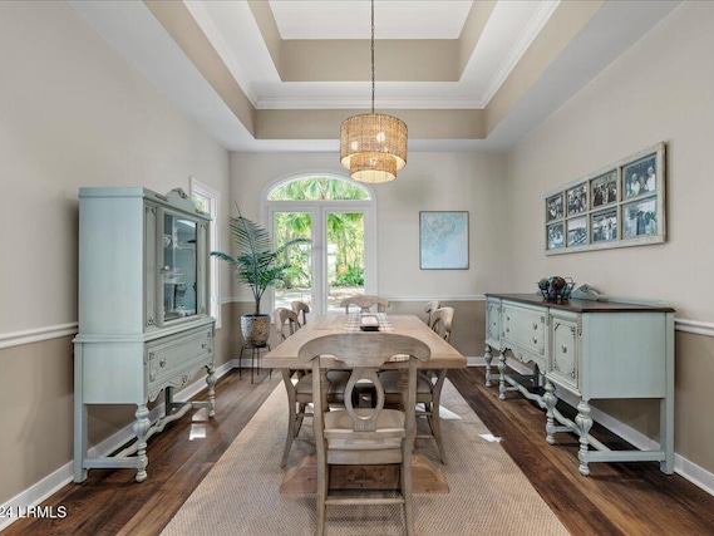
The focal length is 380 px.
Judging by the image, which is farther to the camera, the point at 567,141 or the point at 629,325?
the point at 567,141

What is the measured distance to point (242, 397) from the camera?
3.76 metres

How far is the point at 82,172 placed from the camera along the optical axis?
2.43m

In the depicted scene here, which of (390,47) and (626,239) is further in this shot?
(390,47)

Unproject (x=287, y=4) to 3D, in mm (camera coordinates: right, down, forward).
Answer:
(-631, -2429, 3564)

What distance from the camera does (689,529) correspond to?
1.76 meters

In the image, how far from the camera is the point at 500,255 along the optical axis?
497cm

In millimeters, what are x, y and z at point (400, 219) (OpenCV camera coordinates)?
(579, -637, 4997)

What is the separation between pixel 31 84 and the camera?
6.79 feet

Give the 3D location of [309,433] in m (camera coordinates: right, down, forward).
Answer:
(-0.35, 1.22, 2.85)

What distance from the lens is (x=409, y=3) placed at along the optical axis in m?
3.54

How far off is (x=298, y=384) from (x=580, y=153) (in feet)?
9.81

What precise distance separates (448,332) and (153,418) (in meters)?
2.48

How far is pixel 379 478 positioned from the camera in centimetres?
205

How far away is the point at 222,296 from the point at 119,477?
2.60 meters

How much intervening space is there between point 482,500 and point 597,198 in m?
2.38

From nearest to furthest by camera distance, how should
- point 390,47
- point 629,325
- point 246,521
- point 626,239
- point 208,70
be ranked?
point 246,521 → point 629,325 → point 626,239 → point 208,70 → point 390,47

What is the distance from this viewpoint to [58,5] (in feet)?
7.32

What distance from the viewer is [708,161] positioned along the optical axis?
205 cm

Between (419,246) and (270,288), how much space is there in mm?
2030

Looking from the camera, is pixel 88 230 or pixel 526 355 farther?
pixel 526 355

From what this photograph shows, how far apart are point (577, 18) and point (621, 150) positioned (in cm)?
95

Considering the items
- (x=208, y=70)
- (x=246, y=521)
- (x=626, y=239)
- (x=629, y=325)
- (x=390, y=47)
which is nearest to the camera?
(x=246, y=521)
